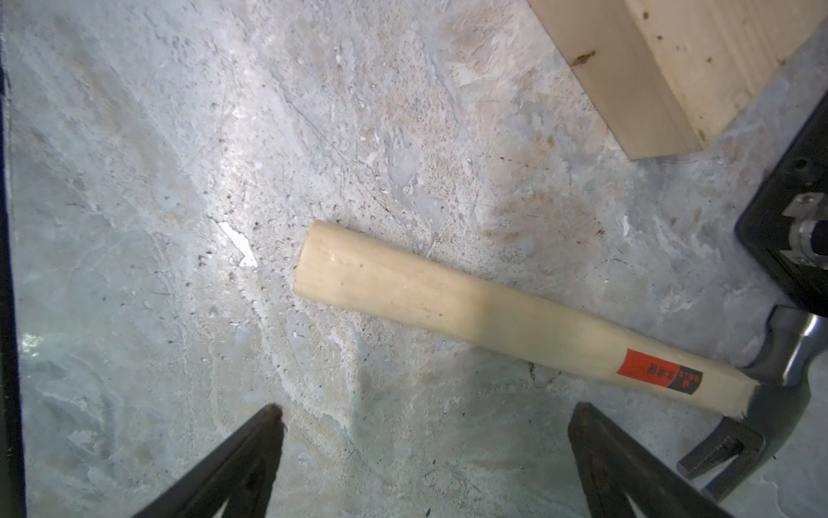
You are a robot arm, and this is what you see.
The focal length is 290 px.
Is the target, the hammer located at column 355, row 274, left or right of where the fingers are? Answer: left
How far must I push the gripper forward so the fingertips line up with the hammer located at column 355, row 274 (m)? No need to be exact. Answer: 0.05
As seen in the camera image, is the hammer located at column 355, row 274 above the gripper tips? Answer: yes
